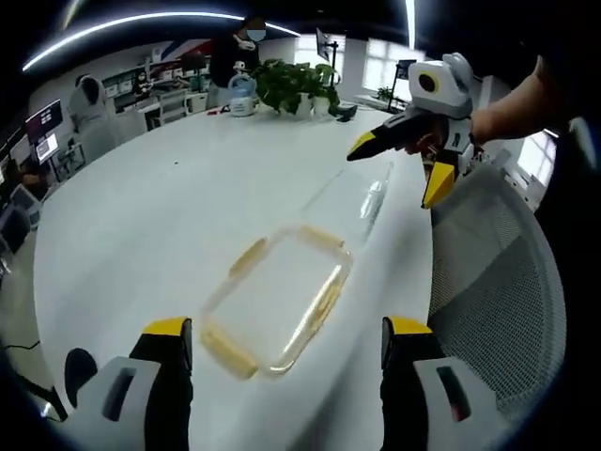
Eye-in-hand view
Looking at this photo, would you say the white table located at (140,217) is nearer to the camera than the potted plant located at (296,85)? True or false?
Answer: true
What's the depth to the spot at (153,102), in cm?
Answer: Close to 216.1 cm.
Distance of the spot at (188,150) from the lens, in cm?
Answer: The spot at (188,150) sits about 49.0 cm away.
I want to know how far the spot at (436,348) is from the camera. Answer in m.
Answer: I'd estimate 0.061 m.
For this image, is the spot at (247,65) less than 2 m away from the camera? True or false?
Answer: true
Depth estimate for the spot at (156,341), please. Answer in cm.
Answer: Estimated at 6.5 cm.
